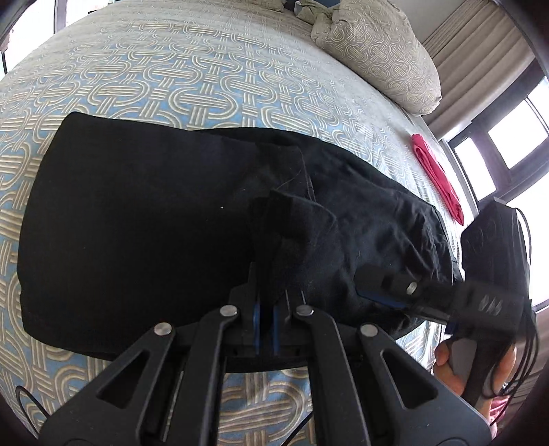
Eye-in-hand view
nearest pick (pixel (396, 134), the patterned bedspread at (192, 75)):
The patterned bedspread at (192, 75).
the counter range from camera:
Counter not found.
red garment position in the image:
(437, 175)
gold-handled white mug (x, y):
Not in the image.
